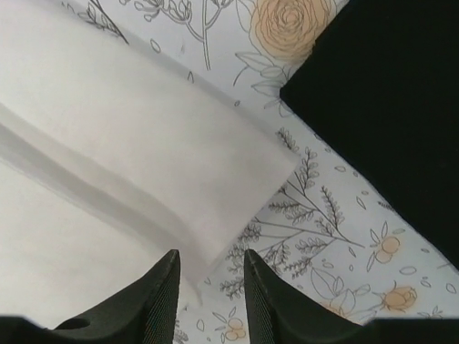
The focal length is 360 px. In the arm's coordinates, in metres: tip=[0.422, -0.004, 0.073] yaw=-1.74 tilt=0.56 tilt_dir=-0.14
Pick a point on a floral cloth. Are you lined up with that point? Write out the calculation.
Floral cloth: at (328, 234)
Where the gripper would land: (214, 212)
Offset right in the picture ≈ 0.066 m
Offset up in the picture ≈ -0.013 m
Picture right, in the arm's axes = (cos(yaw), sin(yaw)) = (cos(-1.74), sin(-1.74)) = (-0.168, -0.986)
Picture up, in the arm's axes = (-sin(yaw), cos(yaw)) = (0.986, -0.168)
Move = offset right × picture right + offset up × picture up = 0.066 × (-0.168, -0.986) + (-0.013) × (0.986, -0.168) = (-0.024, -0.063) m
New position = tip + move = (0.422, -0.004) + (-0.024, -0.063) = (0.398, -0.067) m
Distance to move = √((-0.024)² + (-0.063)²) = 0.067 m
Lined up (within 0.02 m)? 0.067 ≥ 0.02, so no
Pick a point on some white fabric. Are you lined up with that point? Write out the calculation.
White fabric: at (132, 134)
Where the gripper would land: (214, 212)
Offset right in the picture ≈ -0.045 m
Offset up in the picture ≈ 0.044 m
Picture right, in the arm's axes = (cos(yaw), sin(yaw)) = (cos(-1.74), sin(-1.74)) = (-0.168, -0.986)
Picture up, in the arm's axes = (-sin(yaw), cos(yaw)) = (0.986, -0.168)
Move = offset right × picture right + offset up × picture up = -0.045 × (-0.168, -0.986) + 0.044 × (0.986, -0.168) = (0.051, 0.037) m
New position = tip + move = (0.422, -0.004) + (0.051, 0.037) = (0.473, 0.033) m
Distance to move = √(0.051² + 0.037²) = 0.063 m
Lined up (within 0.02 m)? 0.063 ≥ 0.02, so no
